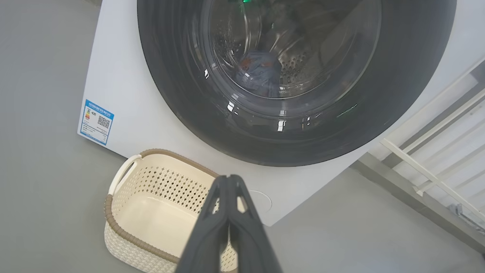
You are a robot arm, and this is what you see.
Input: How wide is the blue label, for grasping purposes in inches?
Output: 2.8
